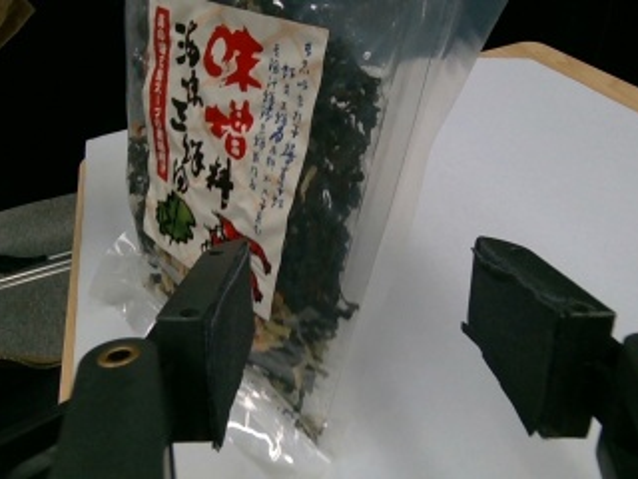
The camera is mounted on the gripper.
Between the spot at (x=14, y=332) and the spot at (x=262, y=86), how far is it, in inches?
about 50.9 inches
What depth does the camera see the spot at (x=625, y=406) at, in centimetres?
about 6.2 centimetres
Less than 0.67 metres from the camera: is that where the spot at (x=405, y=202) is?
yes
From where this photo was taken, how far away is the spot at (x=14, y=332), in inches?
about 44.9 inches
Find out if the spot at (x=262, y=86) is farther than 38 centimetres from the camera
no
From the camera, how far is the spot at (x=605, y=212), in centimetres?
about 31.0 centimetres
